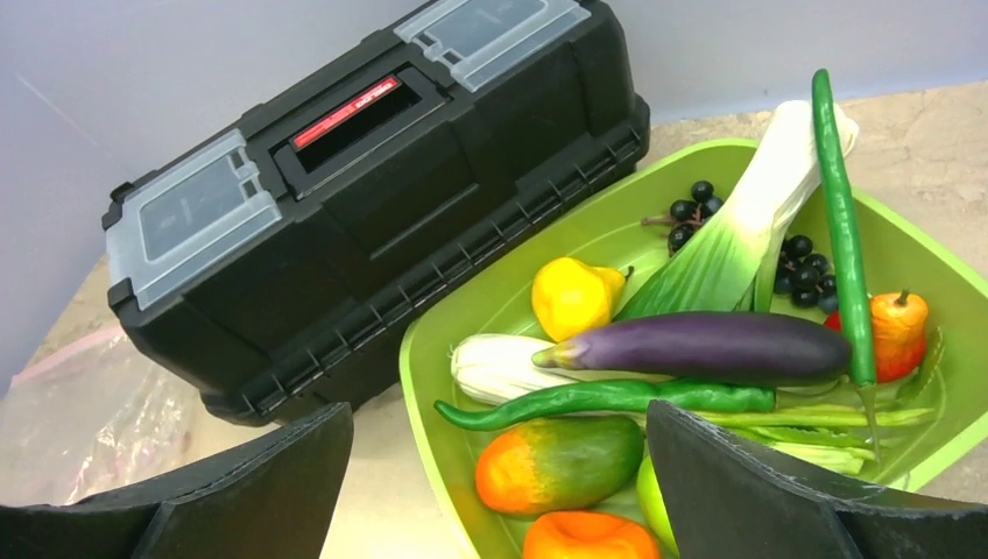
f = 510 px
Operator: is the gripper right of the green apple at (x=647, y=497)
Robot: no
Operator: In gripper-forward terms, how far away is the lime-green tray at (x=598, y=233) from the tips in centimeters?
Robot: 27.6
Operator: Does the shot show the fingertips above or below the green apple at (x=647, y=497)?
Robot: above
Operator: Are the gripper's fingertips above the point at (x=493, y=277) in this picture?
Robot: no
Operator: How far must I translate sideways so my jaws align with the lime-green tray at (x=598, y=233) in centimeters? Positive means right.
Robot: 9.0
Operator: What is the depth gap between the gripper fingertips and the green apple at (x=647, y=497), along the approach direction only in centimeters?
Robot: 5.6
